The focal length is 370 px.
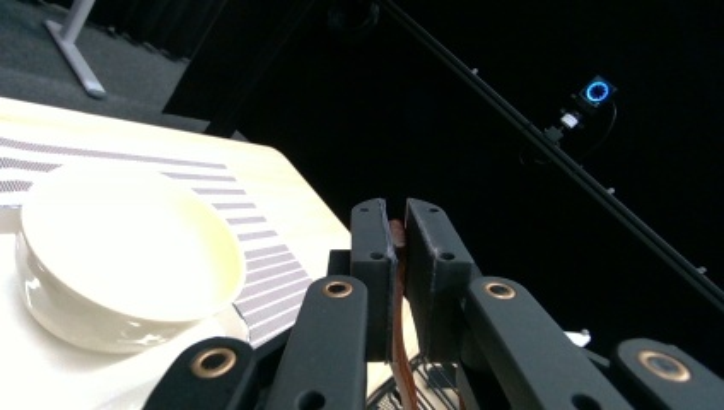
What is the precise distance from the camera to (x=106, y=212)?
0.787ft

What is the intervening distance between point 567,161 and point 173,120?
5.546 feet

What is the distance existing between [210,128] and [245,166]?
1.242 meters

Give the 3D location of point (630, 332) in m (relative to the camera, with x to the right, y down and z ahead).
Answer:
(0.839, 0.396, 1.135)

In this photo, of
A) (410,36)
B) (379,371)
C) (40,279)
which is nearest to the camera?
(40,279)

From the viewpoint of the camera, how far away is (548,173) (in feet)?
3.906

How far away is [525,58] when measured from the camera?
46.48 inches

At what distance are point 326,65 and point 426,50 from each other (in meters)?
0.421

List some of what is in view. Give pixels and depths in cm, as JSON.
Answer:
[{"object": "striped mat", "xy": [265, 275], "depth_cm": 37.2}]

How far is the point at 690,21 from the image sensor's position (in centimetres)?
100.3

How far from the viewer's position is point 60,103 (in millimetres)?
1326

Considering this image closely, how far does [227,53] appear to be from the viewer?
140.3cm

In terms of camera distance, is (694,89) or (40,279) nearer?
(40,279)

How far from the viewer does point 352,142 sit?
58.82 inches

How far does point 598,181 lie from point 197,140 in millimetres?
1139

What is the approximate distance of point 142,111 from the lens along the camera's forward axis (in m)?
1.650

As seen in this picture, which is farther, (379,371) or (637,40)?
(637,40)

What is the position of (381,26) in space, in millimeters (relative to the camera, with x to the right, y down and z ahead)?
(81, -673, 1394)
